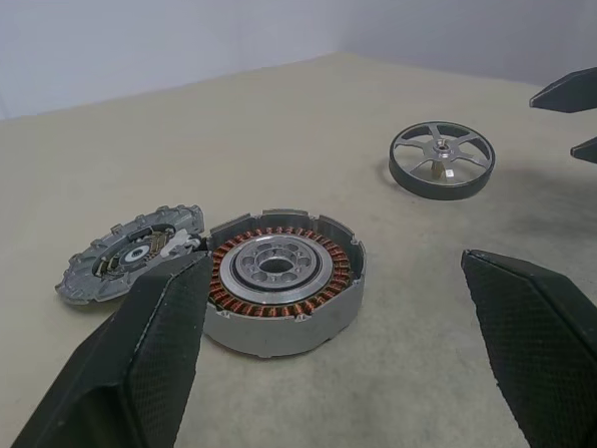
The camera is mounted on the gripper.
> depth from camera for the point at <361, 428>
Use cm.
15.6cm.
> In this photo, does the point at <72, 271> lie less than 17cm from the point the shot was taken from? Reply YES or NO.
NO.
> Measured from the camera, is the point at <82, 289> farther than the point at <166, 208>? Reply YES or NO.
NO.
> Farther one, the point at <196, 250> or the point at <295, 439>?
The point at <196, 250>.
